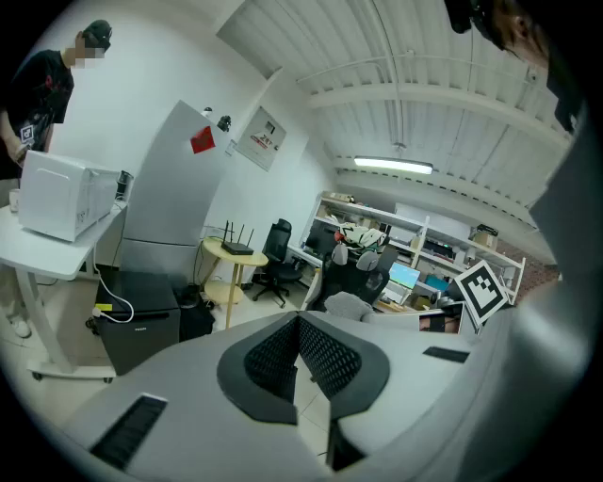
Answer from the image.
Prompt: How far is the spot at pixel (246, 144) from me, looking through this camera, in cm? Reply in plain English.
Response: The camera is separated from the spot at pixel (246, 144) by 126.7 cm.

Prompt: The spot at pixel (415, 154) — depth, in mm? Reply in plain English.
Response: The spot at pixel (415, 154) sits 1819 mm from the camera.

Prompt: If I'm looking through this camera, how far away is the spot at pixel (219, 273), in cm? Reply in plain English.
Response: The spot at pixel (219, 273) appears at a camera distance of 146.0 cm.

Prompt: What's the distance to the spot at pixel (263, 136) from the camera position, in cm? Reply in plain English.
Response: The depth of the spot at pixel (263, 136) is 136.5 cm.

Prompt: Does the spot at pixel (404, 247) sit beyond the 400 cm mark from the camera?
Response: no

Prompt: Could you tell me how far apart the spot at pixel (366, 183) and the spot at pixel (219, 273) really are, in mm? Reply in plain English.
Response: The estimated distance from the spot at pixel (219, 273) to the spot at pixel (366, 183) is 3445 mm.

